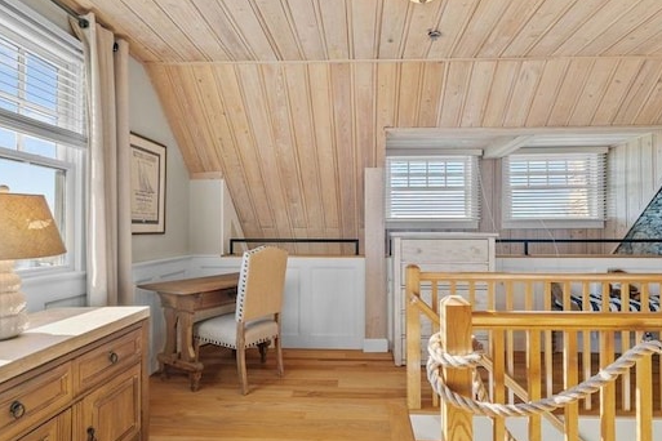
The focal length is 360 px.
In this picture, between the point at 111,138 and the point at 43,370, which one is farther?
the point at 111,138

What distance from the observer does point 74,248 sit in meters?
2.15

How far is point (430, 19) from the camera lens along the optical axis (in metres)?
2.11

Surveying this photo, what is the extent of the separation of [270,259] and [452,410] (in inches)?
71.1

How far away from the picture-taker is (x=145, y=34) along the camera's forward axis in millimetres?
2348

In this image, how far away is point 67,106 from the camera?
2.12 metres

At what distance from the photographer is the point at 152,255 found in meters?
2.88

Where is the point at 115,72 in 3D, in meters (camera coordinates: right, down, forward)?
(-1.32, -0.90, 2.33)

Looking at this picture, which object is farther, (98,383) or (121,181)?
(121,181)

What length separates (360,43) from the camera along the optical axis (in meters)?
2.38

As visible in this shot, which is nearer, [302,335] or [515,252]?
[302,335]

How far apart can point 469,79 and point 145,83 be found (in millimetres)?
2416

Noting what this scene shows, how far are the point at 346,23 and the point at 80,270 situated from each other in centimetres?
211

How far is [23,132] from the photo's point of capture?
6.06ft

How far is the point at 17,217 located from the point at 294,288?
2245 mm

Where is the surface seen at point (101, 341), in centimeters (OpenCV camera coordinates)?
(-95, 51, 152)

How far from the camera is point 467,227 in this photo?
3951 millimetres

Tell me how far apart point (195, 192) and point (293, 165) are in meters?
0.99

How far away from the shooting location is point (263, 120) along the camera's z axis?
3.01 m

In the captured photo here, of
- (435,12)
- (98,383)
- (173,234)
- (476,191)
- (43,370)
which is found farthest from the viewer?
(476,191)

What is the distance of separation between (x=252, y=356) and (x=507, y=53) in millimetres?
3114

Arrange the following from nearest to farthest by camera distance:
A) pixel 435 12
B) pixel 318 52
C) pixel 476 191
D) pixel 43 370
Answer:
1. pixel 43 370
2. pixel 435 12
3. pixel 318 52
4. pixel 476 191

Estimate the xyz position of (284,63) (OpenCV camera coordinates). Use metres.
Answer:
(-0.33, -1.12, 2.66)
